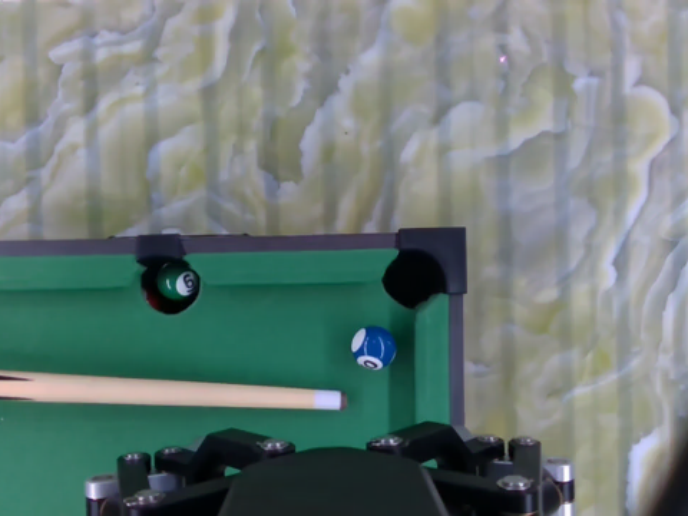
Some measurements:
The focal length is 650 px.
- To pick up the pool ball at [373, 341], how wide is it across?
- Just about 25 millimetres.
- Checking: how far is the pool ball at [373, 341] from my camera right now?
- It's 369 millimetres away.
